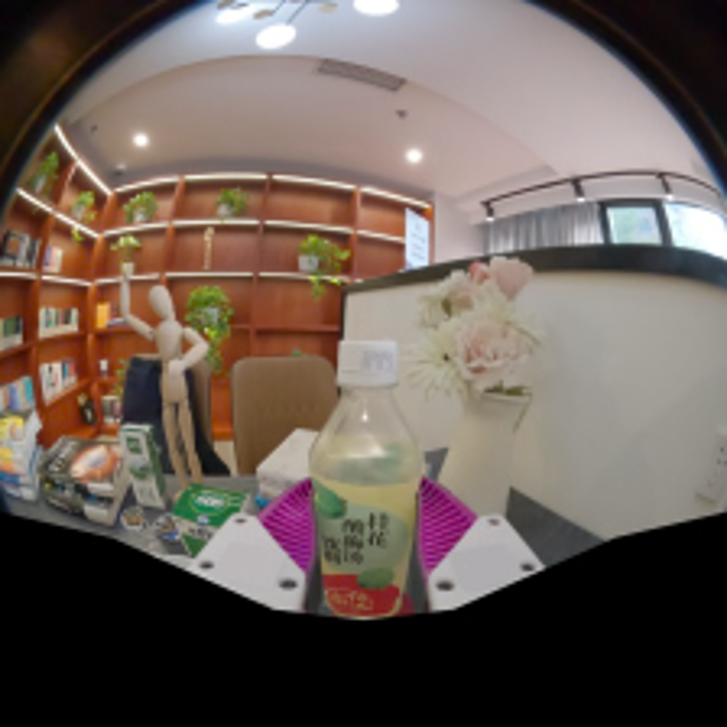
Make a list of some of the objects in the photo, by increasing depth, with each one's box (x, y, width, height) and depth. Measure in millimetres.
- green and white carton: [172, 484, 75, 74], 244 mm
- green and white carton: [120, 425, 46, 85], 288 mm
- wooden mannequin figure: [120, 273, 88, 220], 299 mm
- white flower vase: [438, 393, 91, 123], 321 mm
- white tissue box: [256, 428, 62, 72], 373 mm
- brown chair: [230, 357, 108, 117], 959 mm
- green potted plant: [217, 188, 30, 33], 1843 mm
- green potted plant: [185, 286, 49, 87], 1940 mm
- white flower vase: [299, 256, 19, 17], 2144 mm
- green potted plant: [299, 234, 52, 65], 2169 mm

